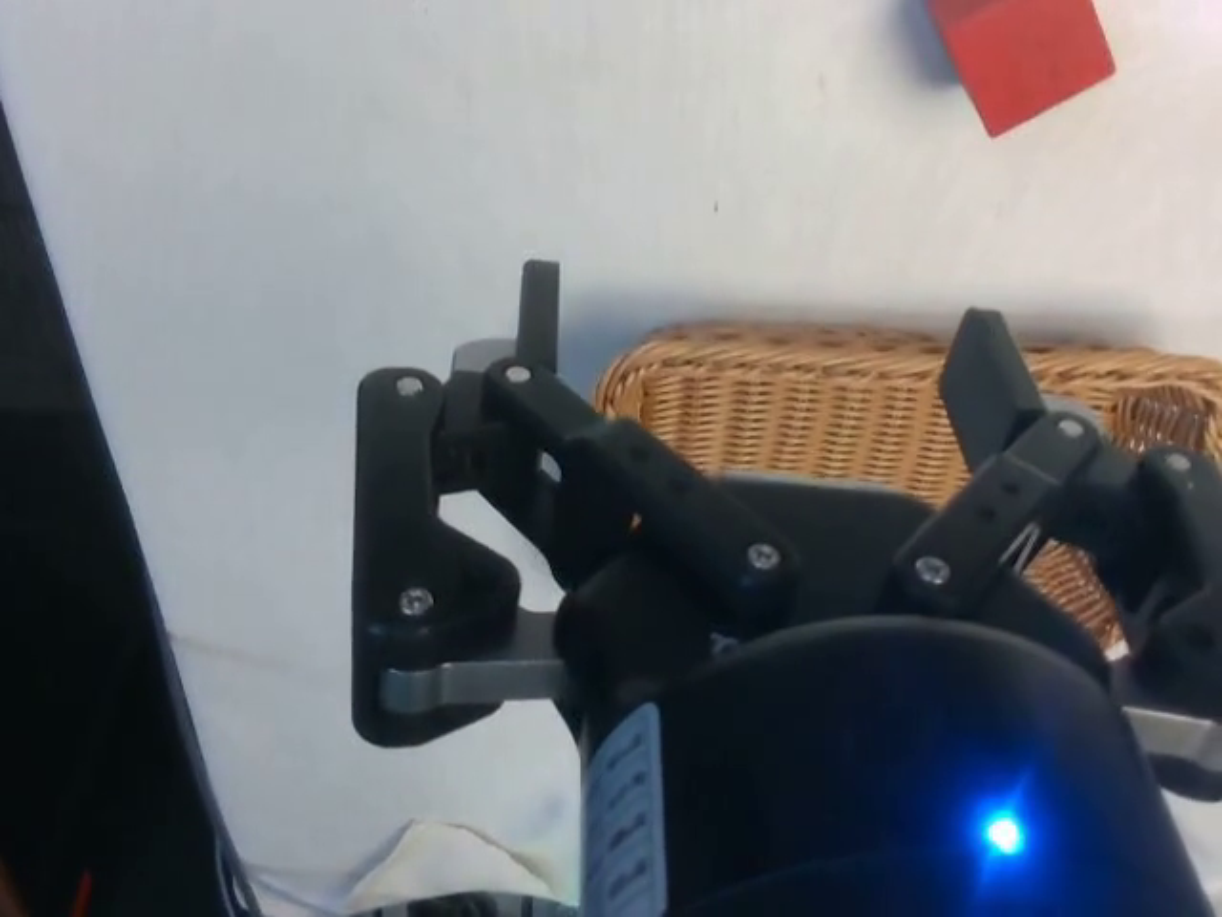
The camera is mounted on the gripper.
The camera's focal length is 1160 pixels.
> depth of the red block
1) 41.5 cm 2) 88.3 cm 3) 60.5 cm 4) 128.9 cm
1
